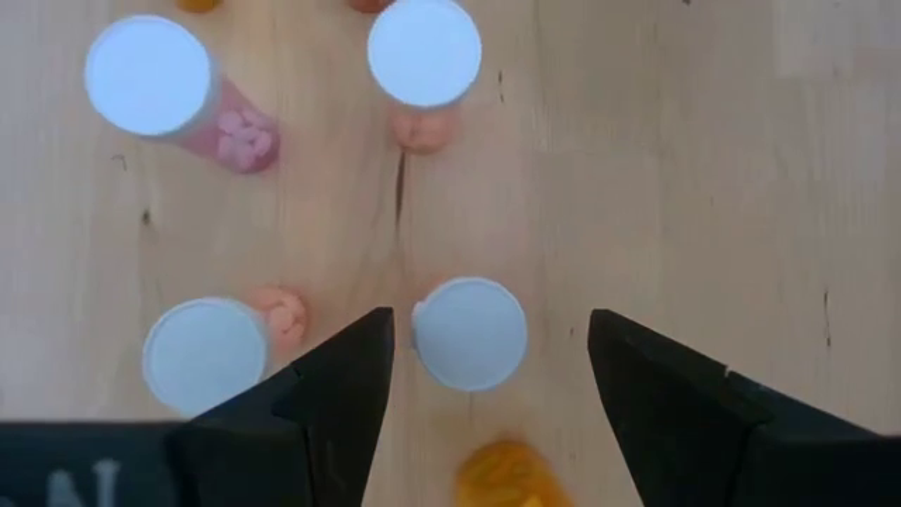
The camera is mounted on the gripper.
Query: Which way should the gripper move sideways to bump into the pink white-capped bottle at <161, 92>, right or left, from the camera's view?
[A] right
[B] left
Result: B
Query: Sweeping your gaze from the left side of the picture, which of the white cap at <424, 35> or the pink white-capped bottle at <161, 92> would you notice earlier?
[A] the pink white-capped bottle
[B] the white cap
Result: A
